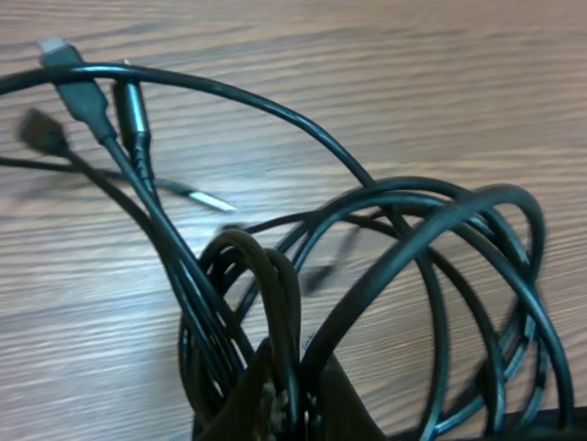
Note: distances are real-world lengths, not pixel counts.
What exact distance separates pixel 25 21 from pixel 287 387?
313mm

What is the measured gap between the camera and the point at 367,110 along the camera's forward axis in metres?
0.321

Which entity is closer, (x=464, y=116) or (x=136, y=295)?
(x=136, y=295)

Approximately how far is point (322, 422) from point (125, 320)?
22.4 cm

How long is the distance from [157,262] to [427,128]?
0.238 m

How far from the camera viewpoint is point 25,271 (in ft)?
0.805

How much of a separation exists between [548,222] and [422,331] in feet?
0.522

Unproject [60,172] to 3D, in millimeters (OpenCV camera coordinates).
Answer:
(-150, -31, 260)

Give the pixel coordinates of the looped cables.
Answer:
[438,245]

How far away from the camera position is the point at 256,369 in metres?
0.076

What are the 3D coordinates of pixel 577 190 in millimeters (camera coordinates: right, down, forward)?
(264, -28, 359)

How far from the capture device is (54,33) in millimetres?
274

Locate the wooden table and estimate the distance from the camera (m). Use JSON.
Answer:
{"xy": [525, 74], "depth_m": 0.368}

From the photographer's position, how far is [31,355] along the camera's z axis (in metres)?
0.238

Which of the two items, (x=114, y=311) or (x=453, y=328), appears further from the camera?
(x=453, y=328)

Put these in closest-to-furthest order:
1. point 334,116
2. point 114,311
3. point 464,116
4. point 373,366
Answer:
point 114,311, point 373,366, point 334,116, point 464,116

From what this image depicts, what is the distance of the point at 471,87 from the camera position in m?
0.350

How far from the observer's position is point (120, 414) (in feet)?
0.800

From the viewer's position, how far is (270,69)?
1.008 ft
